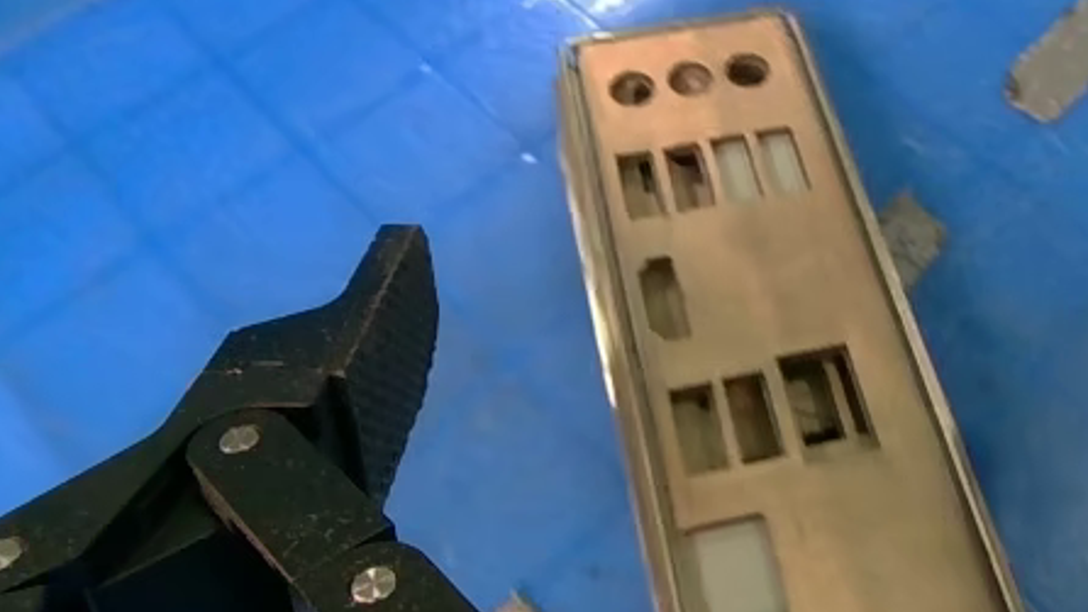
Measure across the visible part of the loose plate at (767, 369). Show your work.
Real span ~ 4.7 cm
Opposite edges: (614, 407), (919, 343)
Span in the image = sqrt((919 - 614)**2 + (407 - 343)**2) = 312 px
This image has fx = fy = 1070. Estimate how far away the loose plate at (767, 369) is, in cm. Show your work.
Depth = focal length * real span / span in the image = 1070 * 4.7 / 312 = 16.1 cm
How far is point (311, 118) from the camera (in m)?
0.201
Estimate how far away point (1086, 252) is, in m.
0.190
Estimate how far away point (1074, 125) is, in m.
0.206
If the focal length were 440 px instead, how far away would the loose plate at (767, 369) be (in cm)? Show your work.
Depth = focal length * real span / span in the image = 440 * 4.7 / 312 = 6.6 cm
